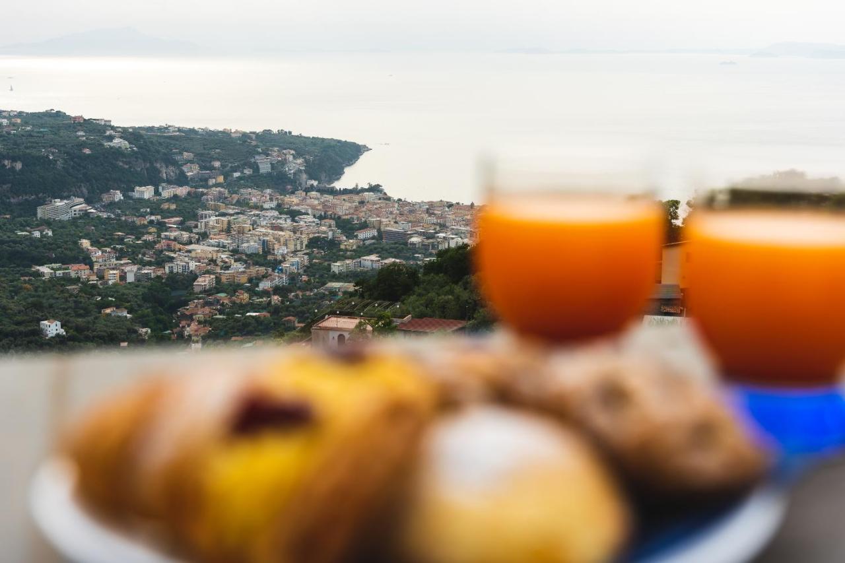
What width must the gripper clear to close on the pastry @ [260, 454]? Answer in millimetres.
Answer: Something like 75 millimetres.
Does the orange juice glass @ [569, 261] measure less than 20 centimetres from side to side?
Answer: Yes
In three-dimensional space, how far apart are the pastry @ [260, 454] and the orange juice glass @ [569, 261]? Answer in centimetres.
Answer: The distance is about 14.6 centimetres.
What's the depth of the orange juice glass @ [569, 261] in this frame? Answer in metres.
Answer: Depth: 0.539 metres.
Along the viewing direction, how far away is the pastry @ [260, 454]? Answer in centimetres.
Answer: 50.6 centimetres, roughly.
